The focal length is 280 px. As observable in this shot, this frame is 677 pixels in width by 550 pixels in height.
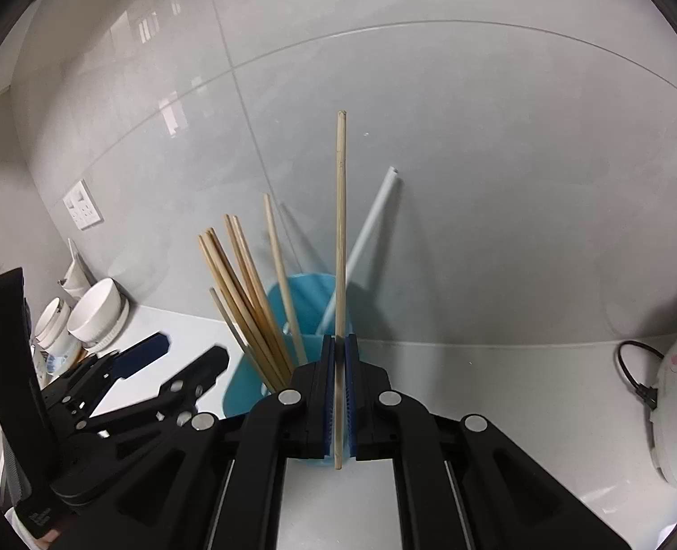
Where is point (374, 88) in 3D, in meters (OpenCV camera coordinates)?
(0.024, -0.125, 0.154)

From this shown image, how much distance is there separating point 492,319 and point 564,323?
0.318 ft

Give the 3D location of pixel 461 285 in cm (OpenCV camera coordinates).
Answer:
(11.8, 1.0, 24.7)

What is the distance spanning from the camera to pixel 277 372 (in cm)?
22.2

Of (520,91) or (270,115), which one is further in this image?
(270,115)

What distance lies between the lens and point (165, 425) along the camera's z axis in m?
0.09

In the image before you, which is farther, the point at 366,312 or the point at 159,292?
the point at 159,292

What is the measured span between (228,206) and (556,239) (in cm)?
31.1

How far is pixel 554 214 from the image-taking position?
16.8 centimetres

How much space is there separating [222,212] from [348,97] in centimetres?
17.5

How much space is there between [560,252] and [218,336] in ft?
1.54

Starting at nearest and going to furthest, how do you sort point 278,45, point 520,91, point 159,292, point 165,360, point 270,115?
point 520,91 → point 278,45 → point 270,115 → point 165,360 → point 159,292

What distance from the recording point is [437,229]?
0.706ft

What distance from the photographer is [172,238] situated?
322 mm

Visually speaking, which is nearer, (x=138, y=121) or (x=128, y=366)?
(x=128, y=366)

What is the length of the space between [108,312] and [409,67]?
2.170 feet

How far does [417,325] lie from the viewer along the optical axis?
0.995 feet

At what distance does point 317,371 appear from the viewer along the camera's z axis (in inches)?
3.74

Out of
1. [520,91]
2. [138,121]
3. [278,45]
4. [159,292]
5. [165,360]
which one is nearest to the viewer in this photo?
[520,91]

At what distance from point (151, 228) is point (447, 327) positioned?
409 mm

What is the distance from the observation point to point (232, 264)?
31.0cm

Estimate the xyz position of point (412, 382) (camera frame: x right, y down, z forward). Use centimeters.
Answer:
(8.4, 12.3, 29.2)

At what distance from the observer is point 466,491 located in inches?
1.90
